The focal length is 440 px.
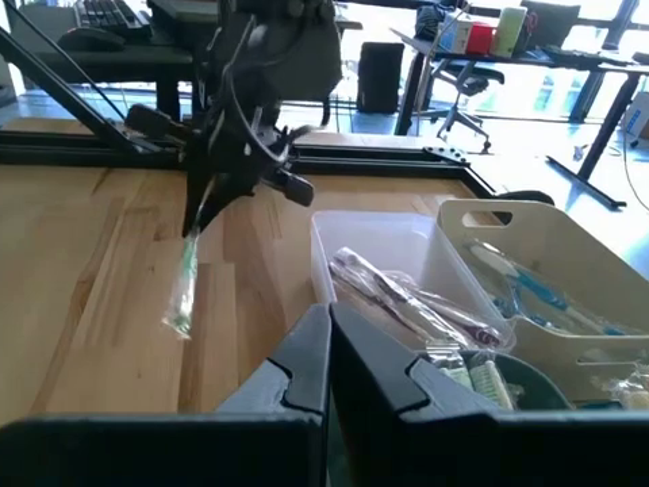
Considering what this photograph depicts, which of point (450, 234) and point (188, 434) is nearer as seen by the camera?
point (188, 434)

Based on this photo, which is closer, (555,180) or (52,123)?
(52,123)

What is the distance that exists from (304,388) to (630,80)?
3.317 metres

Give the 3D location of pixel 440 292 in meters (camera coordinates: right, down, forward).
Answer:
(0.106, 0.046, 0.414)

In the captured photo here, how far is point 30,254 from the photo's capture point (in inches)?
16.17

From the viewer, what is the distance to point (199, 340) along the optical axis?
35.6 centimetres

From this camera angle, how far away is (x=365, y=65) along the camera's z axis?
3212mm

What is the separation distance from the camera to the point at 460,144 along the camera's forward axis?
3374 mm

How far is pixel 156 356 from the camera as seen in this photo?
33.6 cm

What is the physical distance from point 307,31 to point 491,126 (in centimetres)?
364.0

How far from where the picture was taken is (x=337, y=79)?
319 mm

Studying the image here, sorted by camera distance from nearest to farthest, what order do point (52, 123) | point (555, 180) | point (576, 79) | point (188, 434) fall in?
point (188, 434)
point (52, 123)
point (555, 180)
point (576, 79)

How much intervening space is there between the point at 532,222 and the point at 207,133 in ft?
1.132

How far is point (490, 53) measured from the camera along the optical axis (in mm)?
2197

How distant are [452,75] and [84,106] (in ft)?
10.285

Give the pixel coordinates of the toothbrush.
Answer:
(183, 287)

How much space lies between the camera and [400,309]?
1.138 ft

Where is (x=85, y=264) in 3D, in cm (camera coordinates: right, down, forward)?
(-23.5, 2.1, 41.2)
